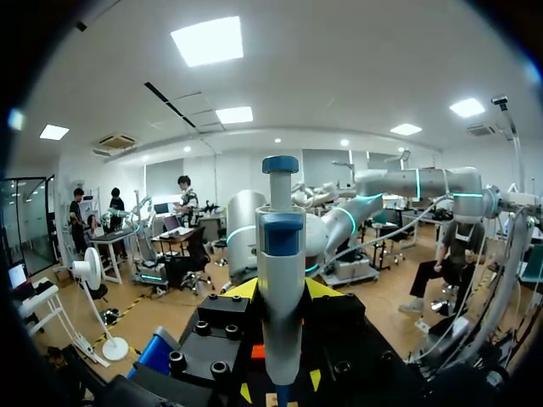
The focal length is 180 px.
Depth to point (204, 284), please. 226.2 cm
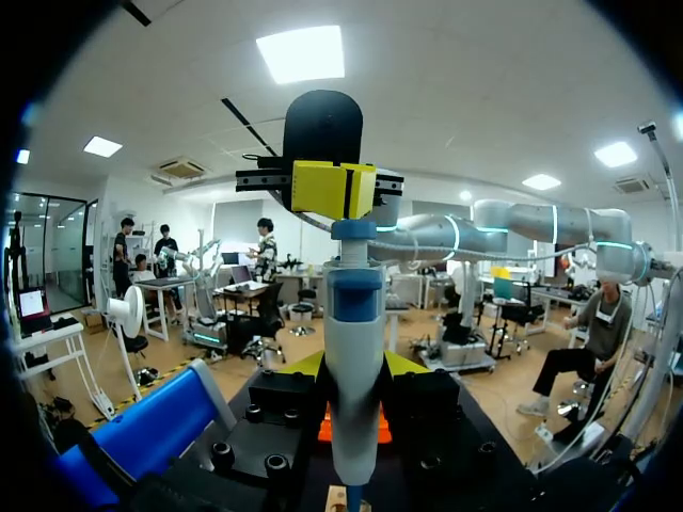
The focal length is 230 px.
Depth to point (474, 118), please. 174.2 cm
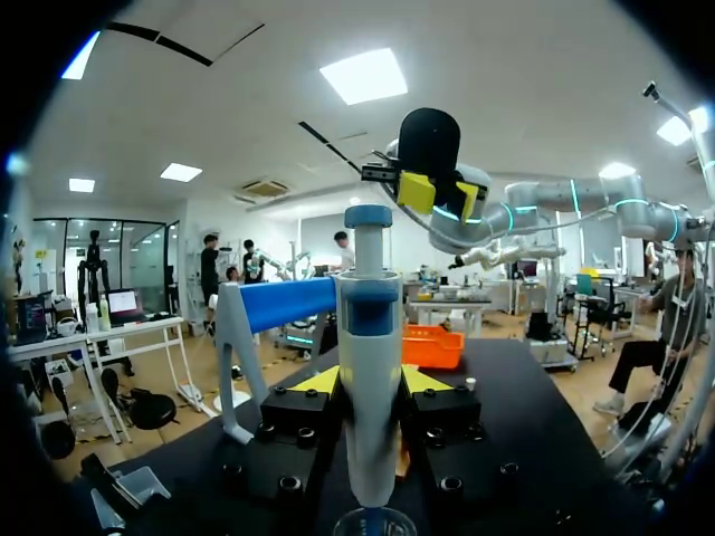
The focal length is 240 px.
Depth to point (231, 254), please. 457.5 cm
